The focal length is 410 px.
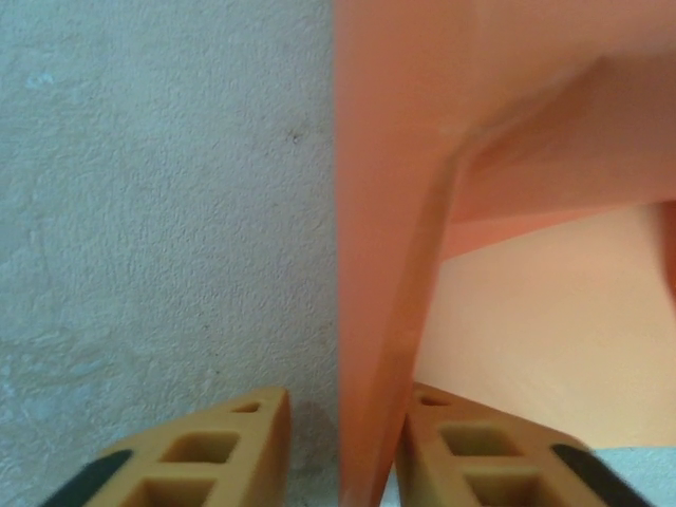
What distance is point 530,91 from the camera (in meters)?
0.103

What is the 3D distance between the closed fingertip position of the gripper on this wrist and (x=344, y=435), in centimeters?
1.2

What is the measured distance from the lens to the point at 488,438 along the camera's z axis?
71 mm

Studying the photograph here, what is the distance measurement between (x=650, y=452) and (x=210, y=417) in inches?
4.48

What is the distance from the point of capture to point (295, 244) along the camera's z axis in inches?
3.82

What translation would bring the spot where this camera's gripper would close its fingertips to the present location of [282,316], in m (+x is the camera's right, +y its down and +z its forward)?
(-0.013, -0.019, 0.003)

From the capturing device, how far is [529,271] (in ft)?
0.340

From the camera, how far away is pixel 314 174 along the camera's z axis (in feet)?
0.318

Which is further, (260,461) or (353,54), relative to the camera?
(353,54)

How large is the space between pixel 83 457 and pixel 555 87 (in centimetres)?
14.4

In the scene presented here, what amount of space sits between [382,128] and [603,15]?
6.3cm

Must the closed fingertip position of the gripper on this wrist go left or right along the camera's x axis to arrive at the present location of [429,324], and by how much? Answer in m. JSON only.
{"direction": "right", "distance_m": 0.023}

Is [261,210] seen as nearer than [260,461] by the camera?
No

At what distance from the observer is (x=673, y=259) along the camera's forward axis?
107 millimetres

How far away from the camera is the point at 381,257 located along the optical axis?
3.89 inches

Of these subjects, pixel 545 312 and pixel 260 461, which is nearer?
pixel 260 461

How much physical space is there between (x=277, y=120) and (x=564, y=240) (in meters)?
0.078

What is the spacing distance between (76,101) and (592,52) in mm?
124

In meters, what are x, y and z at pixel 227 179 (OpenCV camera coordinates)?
(-0.024, -0.017, 0.095)

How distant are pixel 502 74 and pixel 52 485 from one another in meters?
0.144

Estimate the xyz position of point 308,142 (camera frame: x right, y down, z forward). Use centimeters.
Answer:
(-0.6, -2.6, 9.7)

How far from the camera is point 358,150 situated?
9.8cm

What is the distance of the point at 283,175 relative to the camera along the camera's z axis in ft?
0.316

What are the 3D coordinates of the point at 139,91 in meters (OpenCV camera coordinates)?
(-0.044, -0.036, 0.092)
